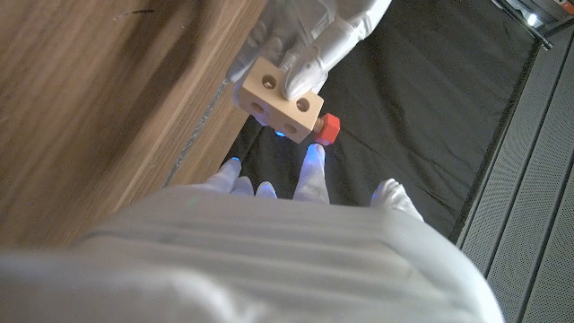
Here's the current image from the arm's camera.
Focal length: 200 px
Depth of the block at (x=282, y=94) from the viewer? Roughly 6.6 in
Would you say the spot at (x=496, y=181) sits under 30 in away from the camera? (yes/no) No
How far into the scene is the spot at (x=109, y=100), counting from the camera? Roughly 6.9 in
